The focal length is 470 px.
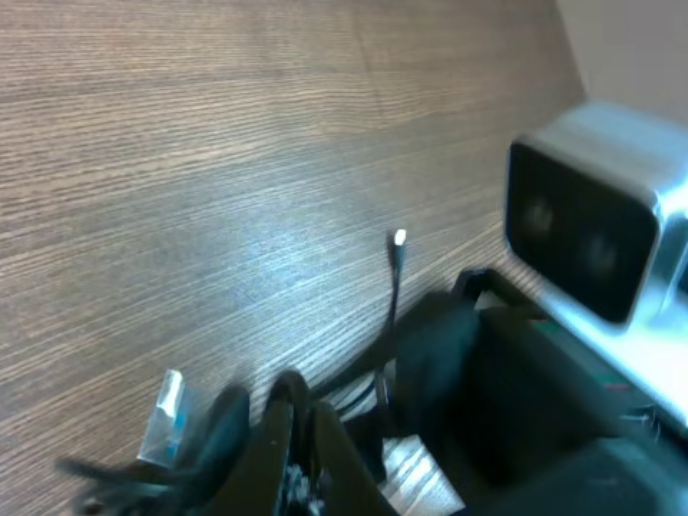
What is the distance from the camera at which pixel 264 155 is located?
0.294 meters

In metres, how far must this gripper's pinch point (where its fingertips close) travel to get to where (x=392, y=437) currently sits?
0.037

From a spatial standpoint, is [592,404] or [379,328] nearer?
[592,404]

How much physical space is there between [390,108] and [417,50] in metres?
0.082

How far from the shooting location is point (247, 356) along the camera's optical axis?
0.863 ft

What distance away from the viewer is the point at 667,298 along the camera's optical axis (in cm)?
10.6

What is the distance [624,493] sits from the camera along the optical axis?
0.357 feet

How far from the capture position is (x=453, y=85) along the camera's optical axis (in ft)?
1.516

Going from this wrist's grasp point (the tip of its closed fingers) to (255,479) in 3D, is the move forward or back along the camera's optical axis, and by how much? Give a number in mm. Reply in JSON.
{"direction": "back", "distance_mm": 34}

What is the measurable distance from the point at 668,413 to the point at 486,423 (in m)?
0.048

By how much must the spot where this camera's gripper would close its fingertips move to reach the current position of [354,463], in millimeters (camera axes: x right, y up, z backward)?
(10, 4, 28)

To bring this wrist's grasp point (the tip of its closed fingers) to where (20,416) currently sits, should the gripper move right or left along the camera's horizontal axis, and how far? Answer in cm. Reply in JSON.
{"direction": "left", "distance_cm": 12.8}

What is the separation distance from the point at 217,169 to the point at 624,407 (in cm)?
22.5

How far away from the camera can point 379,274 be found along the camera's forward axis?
0.347 meters

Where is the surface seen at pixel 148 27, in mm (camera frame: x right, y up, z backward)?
(-111, 130, -253)

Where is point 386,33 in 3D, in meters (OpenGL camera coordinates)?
(0.035, 0.192, -0.402)

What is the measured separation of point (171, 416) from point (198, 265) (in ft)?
0.261

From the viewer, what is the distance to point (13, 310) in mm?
189

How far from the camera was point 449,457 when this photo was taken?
0.396 ft

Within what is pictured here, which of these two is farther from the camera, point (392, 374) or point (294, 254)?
point (294, 254)

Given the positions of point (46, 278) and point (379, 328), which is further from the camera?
point (379, 328)

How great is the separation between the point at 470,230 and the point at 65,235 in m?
0.340

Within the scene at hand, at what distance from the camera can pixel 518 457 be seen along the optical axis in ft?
0.385

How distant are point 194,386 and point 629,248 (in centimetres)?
20.7

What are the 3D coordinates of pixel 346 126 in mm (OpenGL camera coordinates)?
(1, 98, -349)

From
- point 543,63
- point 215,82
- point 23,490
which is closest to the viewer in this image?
point 23,490

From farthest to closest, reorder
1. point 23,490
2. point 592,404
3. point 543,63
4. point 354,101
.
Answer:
point 543,63
point 354,101
point 23,490
point 592,404
